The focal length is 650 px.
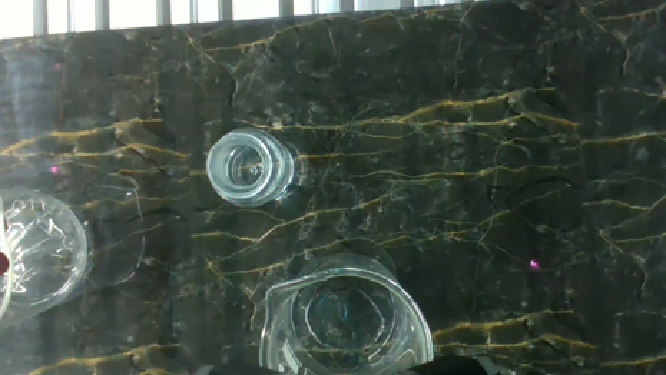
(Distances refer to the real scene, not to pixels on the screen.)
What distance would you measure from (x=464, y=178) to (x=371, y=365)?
136mm

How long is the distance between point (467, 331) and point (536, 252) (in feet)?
0.224

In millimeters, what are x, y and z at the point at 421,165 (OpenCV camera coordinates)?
(58, -15, 420)

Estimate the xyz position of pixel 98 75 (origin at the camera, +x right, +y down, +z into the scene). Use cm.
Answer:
(-15.1, -7.2, 42.4)

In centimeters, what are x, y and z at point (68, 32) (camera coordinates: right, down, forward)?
(-17.1, -10.0, 42.5)

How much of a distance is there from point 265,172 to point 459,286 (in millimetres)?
155

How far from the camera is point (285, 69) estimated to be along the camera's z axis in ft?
1.383

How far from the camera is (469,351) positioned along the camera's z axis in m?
0.419

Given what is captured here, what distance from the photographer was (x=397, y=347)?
0.420 meters

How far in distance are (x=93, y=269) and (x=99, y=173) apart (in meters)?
0.062

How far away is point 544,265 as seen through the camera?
0.418 meters

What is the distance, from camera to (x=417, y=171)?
1.378 feet

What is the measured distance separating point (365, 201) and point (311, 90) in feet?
0.263

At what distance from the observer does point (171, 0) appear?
1.394 ft

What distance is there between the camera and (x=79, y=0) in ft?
1.397

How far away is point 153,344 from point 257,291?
0.243ft

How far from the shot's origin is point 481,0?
42.0 cm

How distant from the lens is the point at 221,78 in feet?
1.385
